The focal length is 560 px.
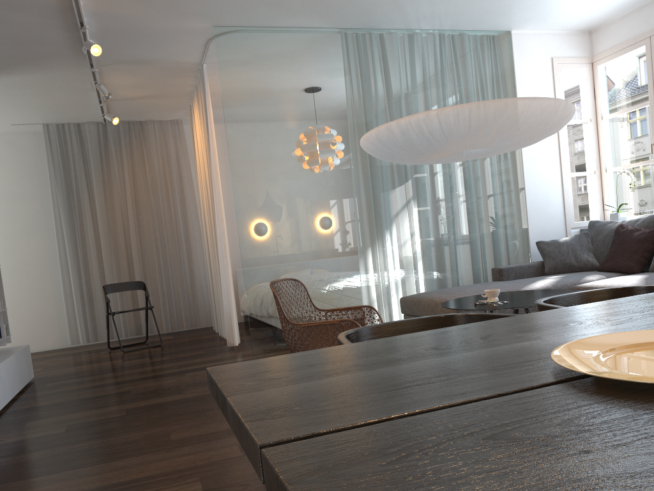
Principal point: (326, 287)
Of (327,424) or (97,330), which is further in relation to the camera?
(97,330)

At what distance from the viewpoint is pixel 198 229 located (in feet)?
24.6

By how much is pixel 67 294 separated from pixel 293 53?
4.23 meters

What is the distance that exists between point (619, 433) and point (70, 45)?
205 inches

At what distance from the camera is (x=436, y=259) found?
208 inches

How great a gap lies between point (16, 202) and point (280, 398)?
7456 mm

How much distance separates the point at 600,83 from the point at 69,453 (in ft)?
80.6

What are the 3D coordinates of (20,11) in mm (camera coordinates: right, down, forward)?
(-2153, -1944, 3971)

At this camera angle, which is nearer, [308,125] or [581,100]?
[308,125]

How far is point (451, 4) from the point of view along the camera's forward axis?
4692mm

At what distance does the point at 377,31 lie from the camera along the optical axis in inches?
198

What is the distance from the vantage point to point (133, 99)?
20.7 feet

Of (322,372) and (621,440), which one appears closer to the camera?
(621,440)

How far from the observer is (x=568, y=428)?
23.0 inches

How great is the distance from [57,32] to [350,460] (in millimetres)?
4863

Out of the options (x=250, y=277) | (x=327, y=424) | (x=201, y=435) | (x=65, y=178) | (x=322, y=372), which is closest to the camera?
(x=327, y=424)

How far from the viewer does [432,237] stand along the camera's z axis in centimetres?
526

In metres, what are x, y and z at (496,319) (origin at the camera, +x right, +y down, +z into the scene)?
(0.41, 0.07, 1.35)

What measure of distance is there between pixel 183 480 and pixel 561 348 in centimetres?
190

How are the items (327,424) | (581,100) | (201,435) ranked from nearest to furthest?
(327,424), (201,435), (581,100)

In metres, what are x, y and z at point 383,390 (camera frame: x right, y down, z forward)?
(0.08, 0.15, 0.82)

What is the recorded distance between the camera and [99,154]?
7.11 metres

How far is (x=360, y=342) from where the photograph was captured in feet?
4.05
